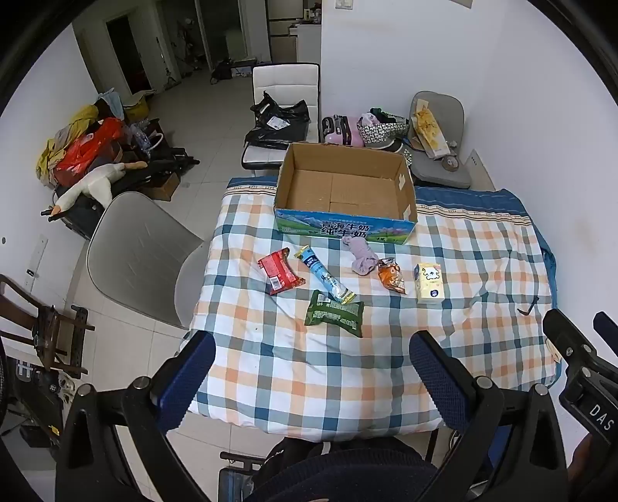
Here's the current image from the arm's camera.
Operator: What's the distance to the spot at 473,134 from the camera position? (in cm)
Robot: roughly 104.1 cm
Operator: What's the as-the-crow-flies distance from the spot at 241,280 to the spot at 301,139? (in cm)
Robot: roughly 96.8 cm
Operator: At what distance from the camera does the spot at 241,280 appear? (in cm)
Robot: roughly 54.3 cm
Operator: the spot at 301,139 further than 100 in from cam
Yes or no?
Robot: no
